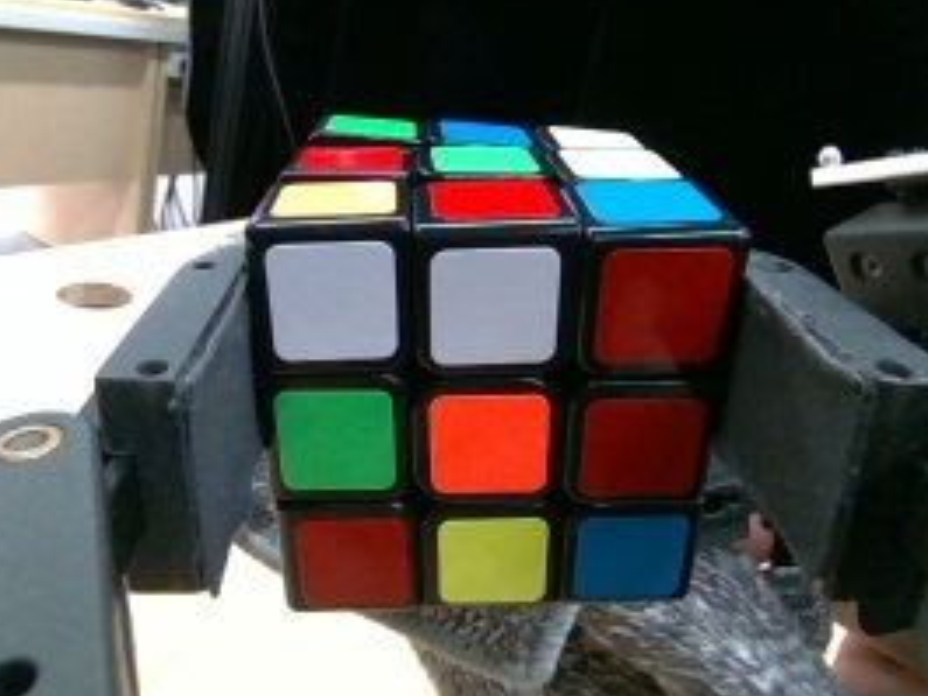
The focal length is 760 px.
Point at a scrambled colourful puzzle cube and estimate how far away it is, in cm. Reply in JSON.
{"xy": [495, 264], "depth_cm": 8.8}
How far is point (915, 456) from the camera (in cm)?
7.0
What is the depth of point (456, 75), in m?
1.358
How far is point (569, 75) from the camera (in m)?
1.241
